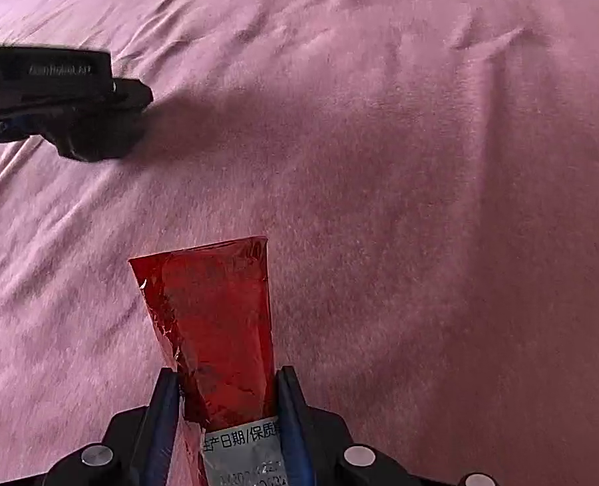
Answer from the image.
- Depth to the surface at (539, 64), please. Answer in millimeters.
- 203 millimeters
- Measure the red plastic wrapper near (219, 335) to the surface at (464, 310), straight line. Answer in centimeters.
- 9.1 centimeters
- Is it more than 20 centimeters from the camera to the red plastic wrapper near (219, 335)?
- no
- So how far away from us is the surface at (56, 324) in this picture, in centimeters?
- 17.8 centimeters
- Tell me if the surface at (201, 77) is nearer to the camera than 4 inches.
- no
